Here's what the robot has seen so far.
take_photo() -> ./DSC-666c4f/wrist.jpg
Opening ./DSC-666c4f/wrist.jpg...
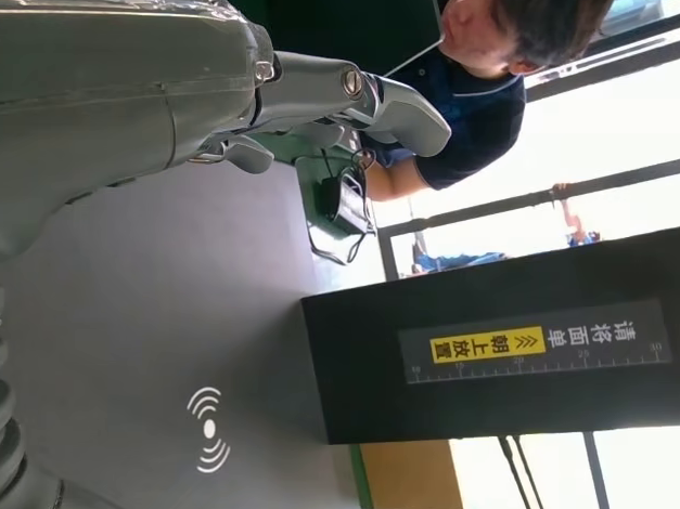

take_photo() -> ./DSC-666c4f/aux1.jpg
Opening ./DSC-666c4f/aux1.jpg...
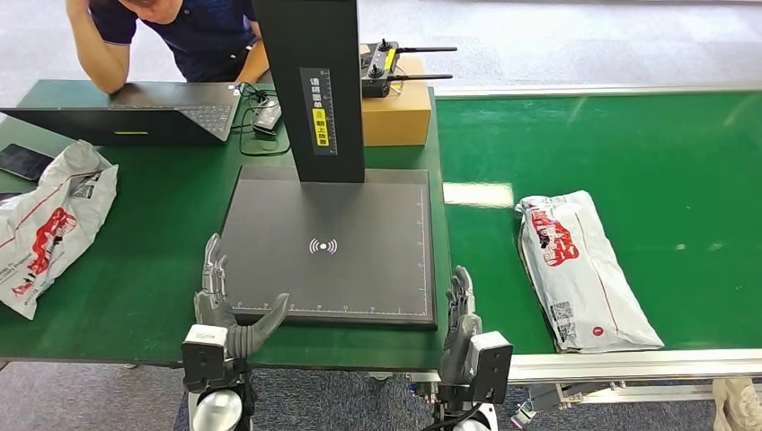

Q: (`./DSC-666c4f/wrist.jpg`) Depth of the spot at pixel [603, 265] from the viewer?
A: Roughly 334 mm.
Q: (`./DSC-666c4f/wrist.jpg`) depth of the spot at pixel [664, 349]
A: Roughly 321 mm.
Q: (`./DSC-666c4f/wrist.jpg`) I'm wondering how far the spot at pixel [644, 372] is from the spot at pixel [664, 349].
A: Roughly 20 mm.
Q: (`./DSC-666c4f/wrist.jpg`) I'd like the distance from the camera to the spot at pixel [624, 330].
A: Roughly 330 mm.
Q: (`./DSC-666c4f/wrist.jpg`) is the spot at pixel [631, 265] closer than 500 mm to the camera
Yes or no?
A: Yes.
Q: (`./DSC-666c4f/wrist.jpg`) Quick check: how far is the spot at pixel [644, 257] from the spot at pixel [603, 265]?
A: Roughly 25 mm.
